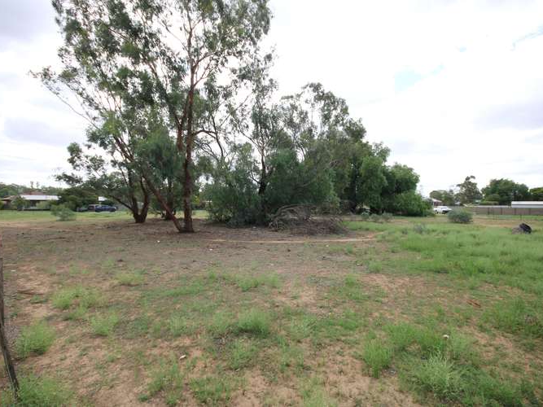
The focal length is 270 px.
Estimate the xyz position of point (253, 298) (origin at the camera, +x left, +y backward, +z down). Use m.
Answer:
(0.32, -4.88, 1.70)

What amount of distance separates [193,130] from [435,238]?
13131mm

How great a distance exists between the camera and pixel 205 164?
54.9ft

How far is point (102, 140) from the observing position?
13695 millimetres

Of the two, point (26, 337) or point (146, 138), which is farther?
point (146, 138)

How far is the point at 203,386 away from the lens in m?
2.65

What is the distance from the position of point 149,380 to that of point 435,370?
113 inches

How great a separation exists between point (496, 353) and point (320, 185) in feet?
49.4

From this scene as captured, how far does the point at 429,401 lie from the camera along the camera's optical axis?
8.19ft

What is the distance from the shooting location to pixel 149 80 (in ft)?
39.3

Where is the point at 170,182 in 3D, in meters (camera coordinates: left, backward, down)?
(6.92, -18.61, -1.42)

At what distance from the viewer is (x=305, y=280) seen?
5992 millimetres

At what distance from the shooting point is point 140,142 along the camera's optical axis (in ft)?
35.7

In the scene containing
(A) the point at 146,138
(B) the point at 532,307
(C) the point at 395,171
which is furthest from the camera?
(C) the point at 395,171

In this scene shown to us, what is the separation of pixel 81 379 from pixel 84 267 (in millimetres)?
5283

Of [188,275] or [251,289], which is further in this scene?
[188,275]

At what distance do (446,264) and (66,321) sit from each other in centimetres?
813

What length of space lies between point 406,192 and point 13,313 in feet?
124

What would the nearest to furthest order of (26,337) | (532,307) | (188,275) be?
(26,337)
(532,307)
(188,275)

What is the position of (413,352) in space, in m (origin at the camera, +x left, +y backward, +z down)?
(-1.67, -3.20, 1.75)

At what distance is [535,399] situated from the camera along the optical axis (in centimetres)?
257

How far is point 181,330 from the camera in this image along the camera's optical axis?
12.0 feet

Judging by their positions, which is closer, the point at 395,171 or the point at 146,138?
the point at 146,138
